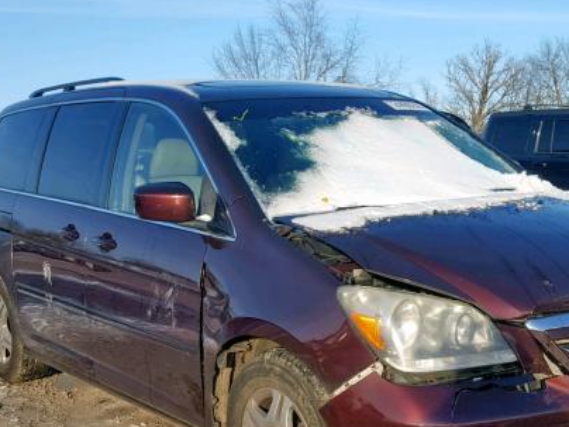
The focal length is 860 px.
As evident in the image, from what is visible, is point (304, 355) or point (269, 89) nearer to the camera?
point (304, 355)

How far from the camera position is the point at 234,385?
3.35m

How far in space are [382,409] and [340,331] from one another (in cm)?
31

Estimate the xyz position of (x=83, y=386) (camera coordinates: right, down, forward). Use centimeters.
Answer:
(-130, 113, 563)

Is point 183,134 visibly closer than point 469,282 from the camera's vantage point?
No

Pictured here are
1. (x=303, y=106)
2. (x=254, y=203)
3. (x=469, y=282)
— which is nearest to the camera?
(x=469, y=282)

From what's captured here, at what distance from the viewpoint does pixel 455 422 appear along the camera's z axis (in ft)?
8.69

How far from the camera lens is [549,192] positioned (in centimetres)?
418

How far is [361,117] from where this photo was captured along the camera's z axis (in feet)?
14.4

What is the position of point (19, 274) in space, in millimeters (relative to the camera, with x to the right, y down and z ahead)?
(-1556, 359, 5145)

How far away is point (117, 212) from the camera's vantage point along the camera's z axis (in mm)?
4201

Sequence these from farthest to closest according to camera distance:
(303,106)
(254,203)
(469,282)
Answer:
(303,106)
(254,203)
(469,282)

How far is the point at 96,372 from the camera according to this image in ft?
14.4

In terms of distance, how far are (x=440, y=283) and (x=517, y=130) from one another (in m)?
8.33

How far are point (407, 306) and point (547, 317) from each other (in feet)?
1.55

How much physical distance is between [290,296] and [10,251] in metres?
2.71

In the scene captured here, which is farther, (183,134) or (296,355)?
(183,134)

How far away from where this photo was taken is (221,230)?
11.6 ft

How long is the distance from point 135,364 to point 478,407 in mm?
1857

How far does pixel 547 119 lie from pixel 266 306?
26.9 feet

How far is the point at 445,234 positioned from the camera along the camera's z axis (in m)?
3.25

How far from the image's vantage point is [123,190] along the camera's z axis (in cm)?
425

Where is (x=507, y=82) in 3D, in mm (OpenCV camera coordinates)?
(15575, -9151, 59373)
